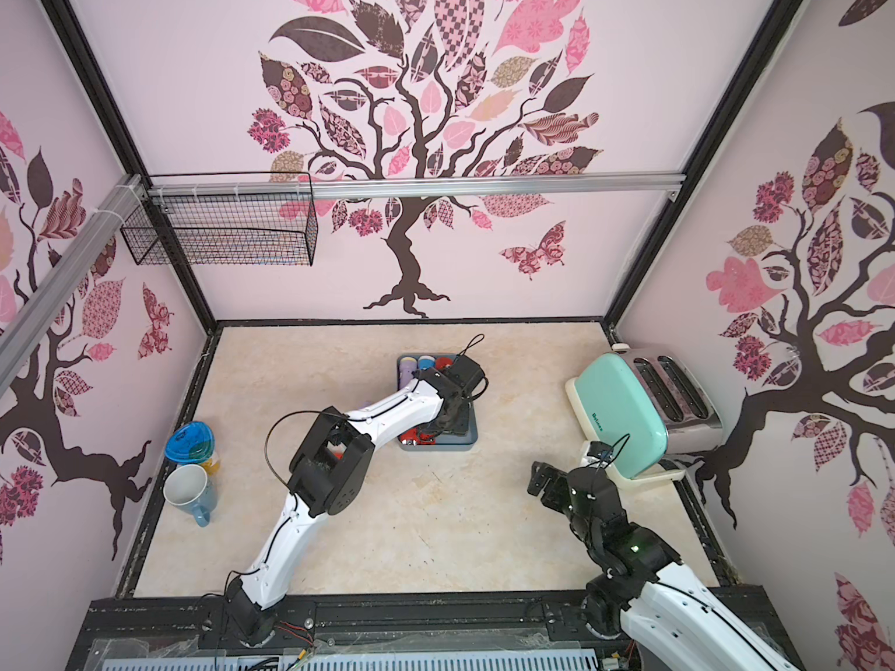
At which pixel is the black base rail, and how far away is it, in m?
(553, 621), 0.745 m
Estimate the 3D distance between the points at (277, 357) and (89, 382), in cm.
45.9
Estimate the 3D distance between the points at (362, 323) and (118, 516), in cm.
74.3
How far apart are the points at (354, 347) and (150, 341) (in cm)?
50.0
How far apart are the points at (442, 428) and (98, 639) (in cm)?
71.6
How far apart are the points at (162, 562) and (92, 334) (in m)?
0.458
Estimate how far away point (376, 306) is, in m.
1.248
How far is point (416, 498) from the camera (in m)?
0.909
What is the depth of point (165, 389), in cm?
102.8
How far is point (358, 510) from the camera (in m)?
0.893
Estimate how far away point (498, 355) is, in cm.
116.3
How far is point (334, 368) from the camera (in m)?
1.132
